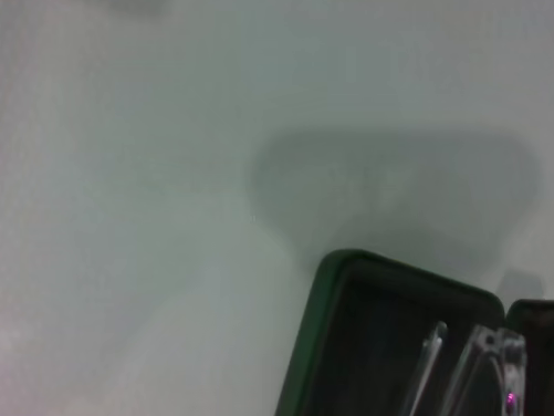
depth of the spot at pixel <529, 4>
That's 0.272 m.
How far is the spot at pixel <286, 333> from me, looking through this camera?
About 0.234 m from the camera.
closest to cam between the spot at pixel <520, 218> and the spot at pixel <49, 147>?
The spot at pixel <49, 147> sits closer.
From this vantage point, how far off is the spot at pixel <420, 279>?
Roughly 0.239 m.
What is the depth value of the spot at pixel <240, 69>?
0.231 m, roughly.
